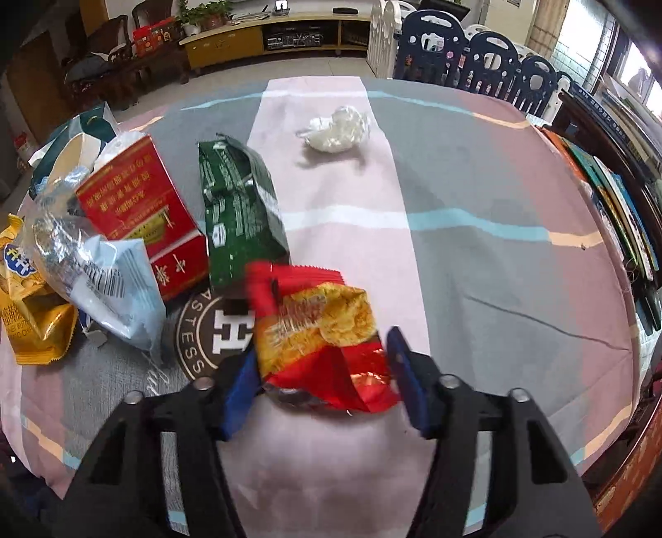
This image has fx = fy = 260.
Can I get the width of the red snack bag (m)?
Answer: About 0.054 meters
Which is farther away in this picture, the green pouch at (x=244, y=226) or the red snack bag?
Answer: The green pouch
